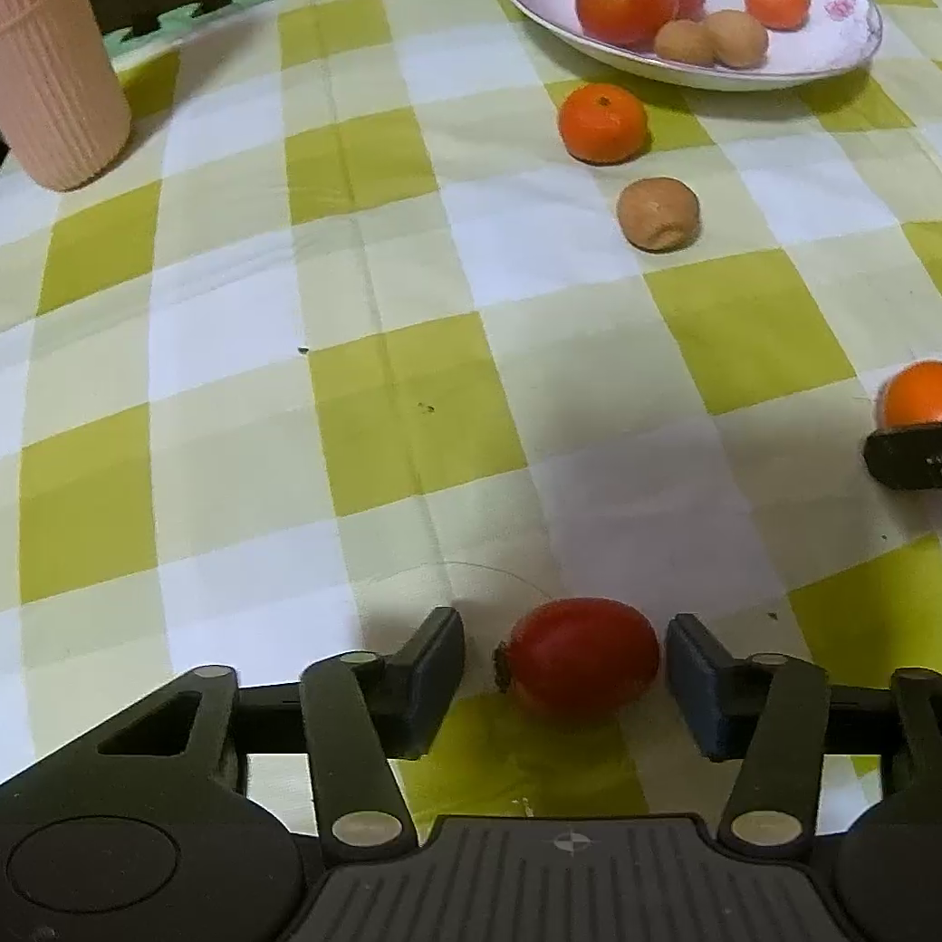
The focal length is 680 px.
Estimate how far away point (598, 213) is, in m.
0.231
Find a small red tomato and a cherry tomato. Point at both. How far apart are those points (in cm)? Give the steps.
Small red tomato: pixel (580, 655), depth ≈ 14.0 cm
Cherry tomato: pixel (932, 389), depth ≈ 18.0 cm
Offset across the image ≈ 12.3 cm
Depth offset = 18.0 - 14.0 = 4.0 cm
Straight-line distance = √(offset across the image² + depth offset²) = √(12.3² + 4.0²) = 12.9 cm
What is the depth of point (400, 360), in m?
0.202
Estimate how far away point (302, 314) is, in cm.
20.6
